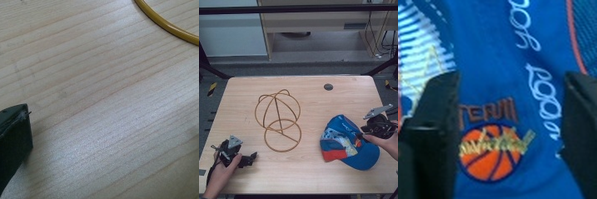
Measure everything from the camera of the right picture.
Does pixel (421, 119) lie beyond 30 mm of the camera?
yes
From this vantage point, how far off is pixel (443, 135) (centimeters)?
approx. 7.4 cm
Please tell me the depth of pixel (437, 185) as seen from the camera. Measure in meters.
approx. 0.077 m
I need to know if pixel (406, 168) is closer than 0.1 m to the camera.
yes
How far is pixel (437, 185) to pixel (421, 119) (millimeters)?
approx. 15 mm
